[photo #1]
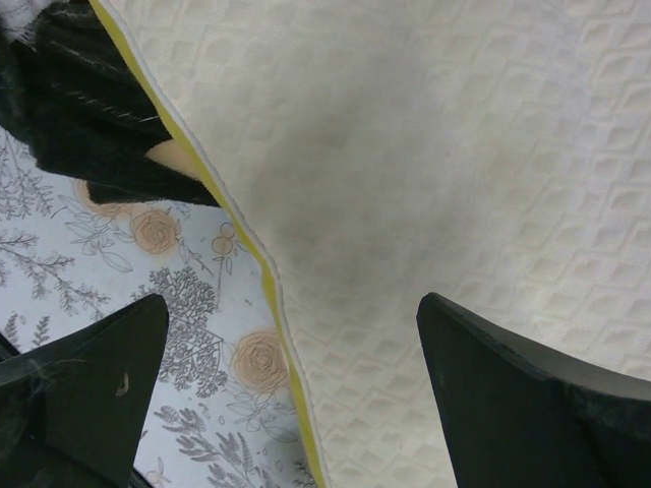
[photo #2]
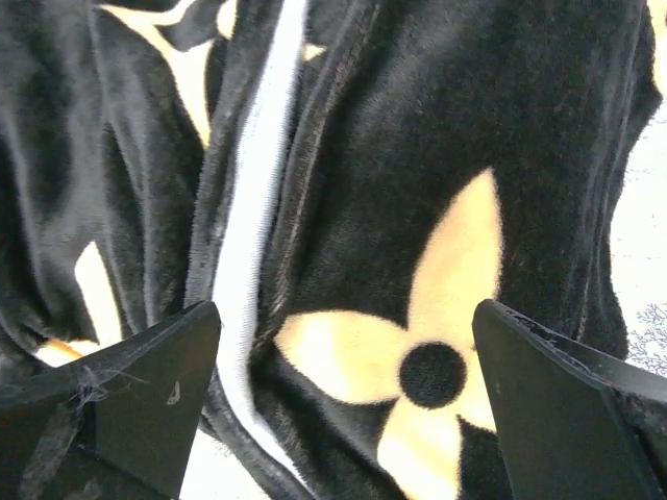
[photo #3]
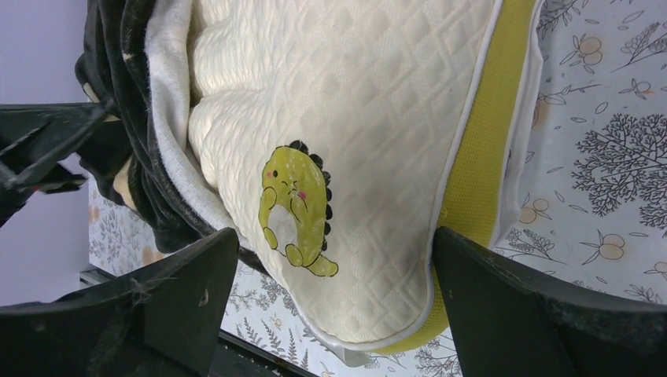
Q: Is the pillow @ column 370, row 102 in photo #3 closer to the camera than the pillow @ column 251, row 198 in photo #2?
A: Yes
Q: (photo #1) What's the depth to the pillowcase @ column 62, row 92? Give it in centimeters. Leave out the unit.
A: 18.8
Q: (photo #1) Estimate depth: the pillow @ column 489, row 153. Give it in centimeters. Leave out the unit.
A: 18.0
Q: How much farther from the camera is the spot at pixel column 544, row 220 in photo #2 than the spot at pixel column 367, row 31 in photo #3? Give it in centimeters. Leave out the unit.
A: 6.2
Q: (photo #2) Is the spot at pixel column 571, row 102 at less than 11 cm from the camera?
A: No
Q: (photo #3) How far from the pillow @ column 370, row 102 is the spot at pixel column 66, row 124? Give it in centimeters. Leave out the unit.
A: 26.9
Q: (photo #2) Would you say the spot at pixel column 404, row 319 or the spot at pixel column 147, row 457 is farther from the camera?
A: spot at pixel column 404, row 319
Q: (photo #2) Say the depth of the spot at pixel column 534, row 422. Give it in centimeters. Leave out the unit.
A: 9.8
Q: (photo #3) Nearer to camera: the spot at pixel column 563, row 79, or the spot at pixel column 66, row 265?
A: spot at pixel column 563, row 79
